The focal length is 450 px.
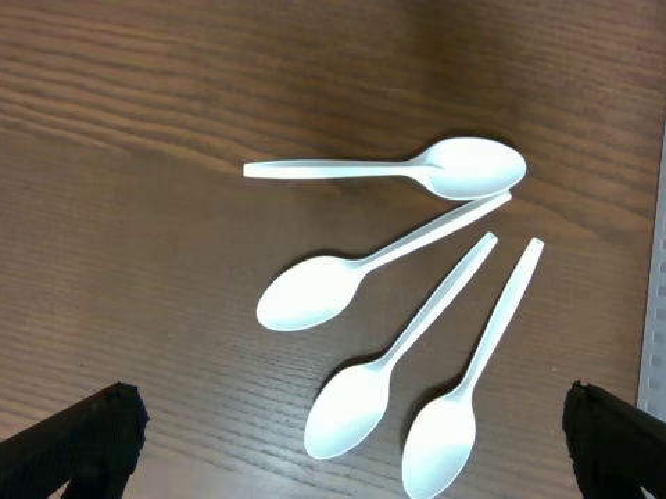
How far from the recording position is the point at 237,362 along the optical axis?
0.278m

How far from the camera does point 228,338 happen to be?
27.9 cm

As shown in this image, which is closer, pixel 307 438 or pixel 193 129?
pixel 307 438

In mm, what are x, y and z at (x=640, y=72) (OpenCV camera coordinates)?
(192, -111, 272)

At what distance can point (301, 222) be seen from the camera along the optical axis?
11.00 inches

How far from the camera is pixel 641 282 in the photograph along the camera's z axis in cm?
26.8

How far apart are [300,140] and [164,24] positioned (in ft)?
0.379

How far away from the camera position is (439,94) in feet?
0.911

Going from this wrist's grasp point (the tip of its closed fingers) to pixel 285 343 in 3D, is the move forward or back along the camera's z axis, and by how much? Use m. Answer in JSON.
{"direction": "forward", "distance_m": 0.182}

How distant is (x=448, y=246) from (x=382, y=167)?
2.49 inches

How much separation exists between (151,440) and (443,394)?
18.1 cm

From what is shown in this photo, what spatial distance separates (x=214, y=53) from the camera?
0.286 metres

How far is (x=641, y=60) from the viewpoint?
0.272 meters

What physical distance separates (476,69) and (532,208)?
0.305 feet

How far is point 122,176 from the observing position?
28.6cm

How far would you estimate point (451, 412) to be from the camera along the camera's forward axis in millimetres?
265

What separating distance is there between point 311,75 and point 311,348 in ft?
0.557

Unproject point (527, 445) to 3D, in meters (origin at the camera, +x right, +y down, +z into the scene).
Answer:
(0.118, 0.119, 0.268)

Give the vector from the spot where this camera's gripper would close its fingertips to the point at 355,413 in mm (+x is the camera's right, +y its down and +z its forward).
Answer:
(11, 64, 171)

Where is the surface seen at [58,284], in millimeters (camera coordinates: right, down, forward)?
(-171, 22, 286)

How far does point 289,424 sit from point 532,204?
20.1 cm

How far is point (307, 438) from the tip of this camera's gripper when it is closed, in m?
0.186

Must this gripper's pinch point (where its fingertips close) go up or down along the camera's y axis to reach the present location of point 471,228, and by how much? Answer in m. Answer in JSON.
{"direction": "up", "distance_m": 0.047}
